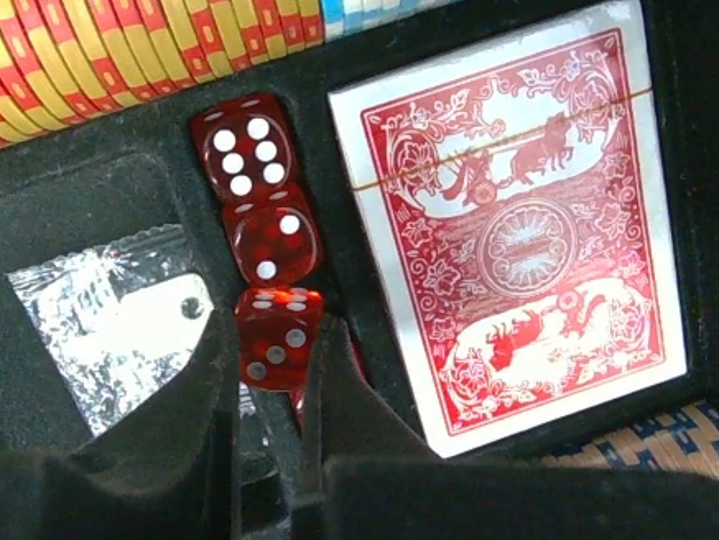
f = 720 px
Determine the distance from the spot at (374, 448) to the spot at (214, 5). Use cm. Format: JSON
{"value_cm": 7.0}
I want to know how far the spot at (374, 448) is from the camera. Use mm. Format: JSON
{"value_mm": 81}
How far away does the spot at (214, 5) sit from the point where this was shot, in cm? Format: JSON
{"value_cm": 10.7}
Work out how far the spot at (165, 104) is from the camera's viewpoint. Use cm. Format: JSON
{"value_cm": 13.0}
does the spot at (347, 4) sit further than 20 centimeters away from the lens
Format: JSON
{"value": false}
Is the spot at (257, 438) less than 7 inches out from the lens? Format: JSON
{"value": true}
